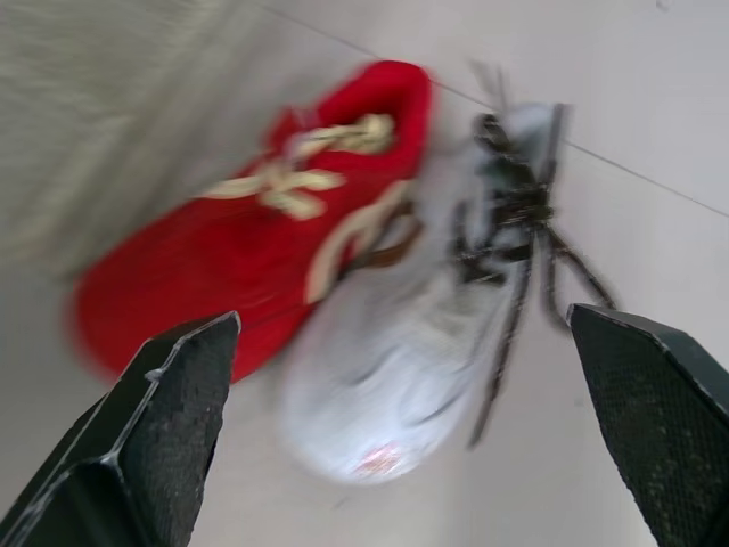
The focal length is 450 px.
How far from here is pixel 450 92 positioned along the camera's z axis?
0.225 m

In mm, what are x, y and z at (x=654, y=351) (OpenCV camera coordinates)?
(48, 12, 72)

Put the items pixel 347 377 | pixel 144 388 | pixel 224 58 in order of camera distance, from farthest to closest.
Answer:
pixel 224 58
pixel 347 377
pixel 144 388

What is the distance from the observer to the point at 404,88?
0.181 meters

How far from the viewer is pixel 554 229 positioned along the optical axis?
0.204 m

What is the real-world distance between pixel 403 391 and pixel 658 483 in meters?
0.086

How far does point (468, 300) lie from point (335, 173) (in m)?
0.067

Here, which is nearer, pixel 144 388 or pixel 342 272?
pixel 144 388

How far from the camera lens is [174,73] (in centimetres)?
20.3

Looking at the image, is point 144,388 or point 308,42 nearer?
point 144,388

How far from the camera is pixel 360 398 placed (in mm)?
147

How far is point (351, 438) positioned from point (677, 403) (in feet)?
0.335

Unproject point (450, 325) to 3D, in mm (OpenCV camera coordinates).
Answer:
(30, 16, 155)

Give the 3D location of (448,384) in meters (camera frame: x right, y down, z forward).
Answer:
(0.030, 0.037, 0.155)

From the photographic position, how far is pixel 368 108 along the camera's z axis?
0.181m

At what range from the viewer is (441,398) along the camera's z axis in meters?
0.155

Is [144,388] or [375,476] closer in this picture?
[144,388]

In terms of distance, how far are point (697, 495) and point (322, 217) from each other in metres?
0.130

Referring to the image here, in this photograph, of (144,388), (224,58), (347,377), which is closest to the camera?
(144,388)

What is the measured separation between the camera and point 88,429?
0.059m

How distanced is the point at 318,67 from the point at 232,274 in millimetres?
127

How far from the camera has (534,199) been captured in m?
0.172

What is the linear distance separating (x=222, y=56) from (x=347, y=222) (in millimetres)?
112
